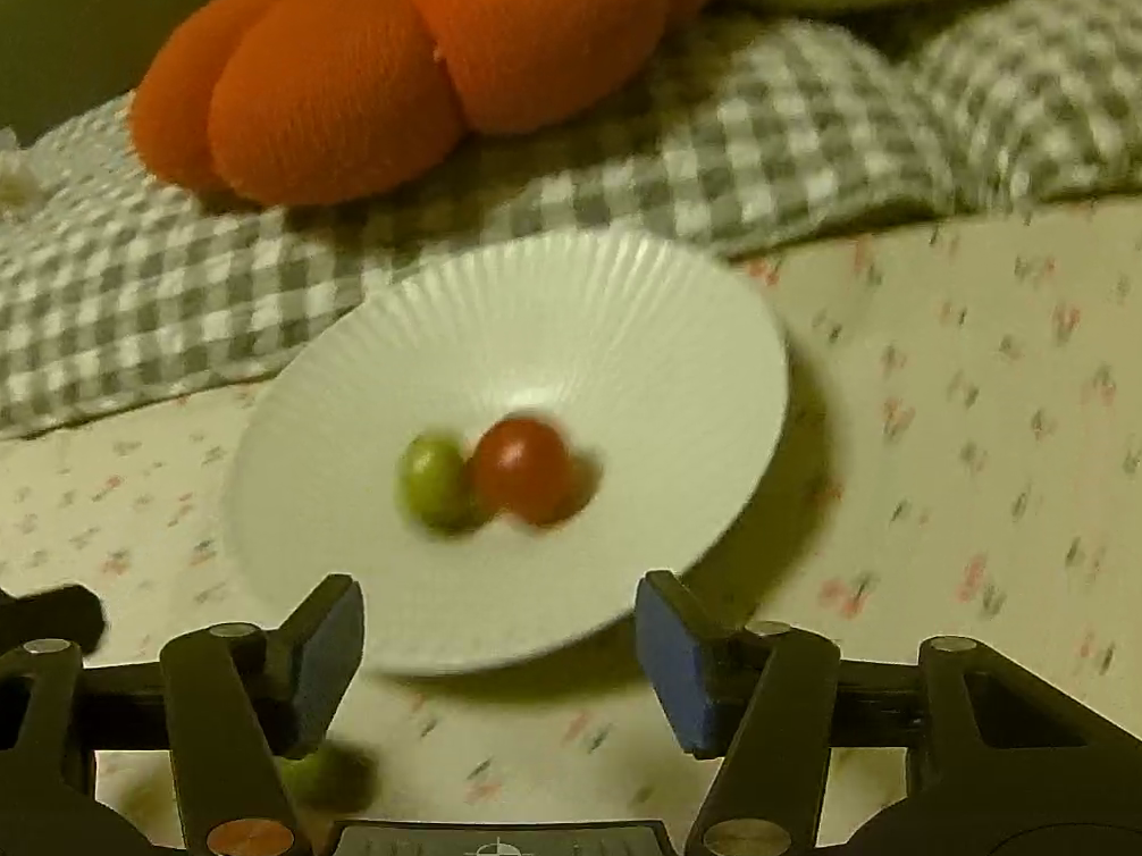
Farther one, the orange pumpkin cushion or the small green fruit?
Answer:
The orange pumpkin cushion.
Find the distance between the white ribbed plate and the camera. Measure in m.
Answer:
0.339 m.
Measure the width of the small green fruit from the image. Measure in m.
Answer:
0.026 m.
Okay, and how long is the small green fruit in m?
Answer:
0.037 m.
